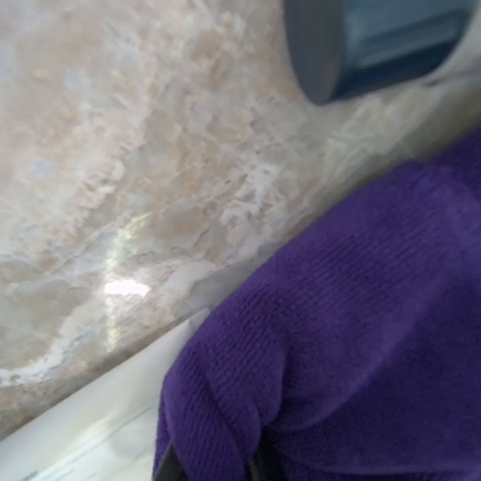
Lateral offset direction of the black cap at (x=384, y=46) relative to the TCP: left or right?
Right.
